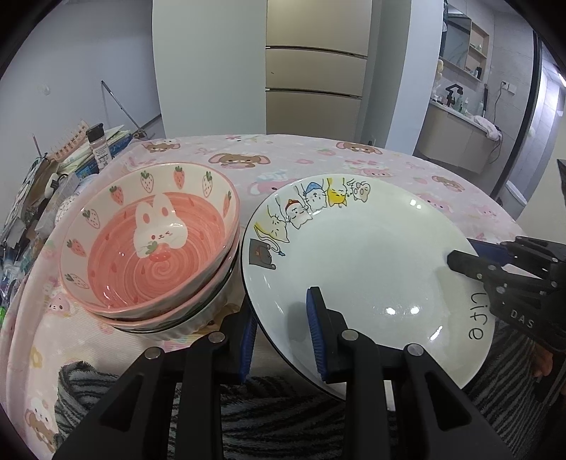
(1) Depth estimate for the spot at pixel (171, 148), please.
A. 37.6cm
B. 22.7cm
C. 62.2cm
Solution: A
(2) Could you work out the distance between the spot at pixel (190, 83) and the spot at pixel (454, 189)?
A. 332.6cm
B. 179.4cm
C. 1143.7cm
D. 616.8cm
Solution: B
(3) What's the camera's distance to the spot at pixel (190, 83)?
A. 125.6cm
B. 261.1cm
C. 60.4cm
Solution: A
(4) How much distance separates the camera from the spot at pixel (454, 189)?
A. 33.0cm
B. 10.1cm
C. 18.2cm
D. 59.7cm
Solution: A
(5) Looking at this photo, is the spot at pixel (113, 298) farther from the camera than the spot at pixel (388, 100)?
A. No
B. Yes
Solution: A
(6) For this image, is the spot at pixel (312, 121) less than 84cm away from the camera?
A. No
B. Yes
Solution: A
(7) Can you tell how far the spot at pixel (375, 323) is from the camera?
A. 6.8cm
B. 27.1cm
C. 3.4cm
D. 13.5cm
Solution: D
